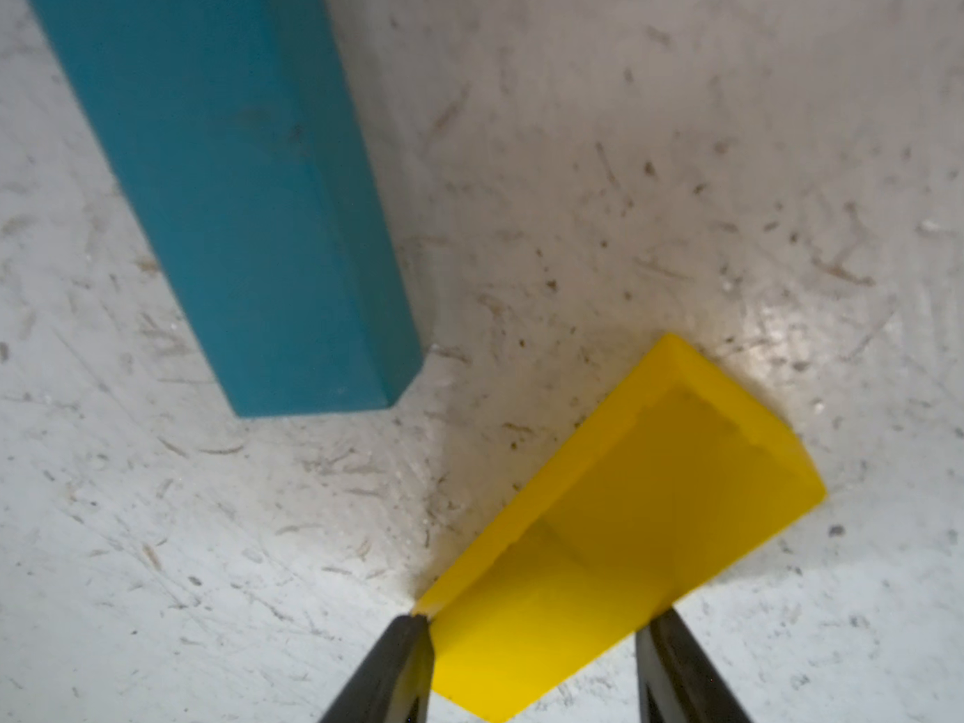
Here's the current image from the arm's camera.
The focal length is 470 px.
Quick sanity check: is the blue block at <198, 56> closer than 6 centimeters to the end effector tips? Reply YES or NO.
NO.

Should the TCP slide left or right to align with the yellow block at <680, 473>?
Right.

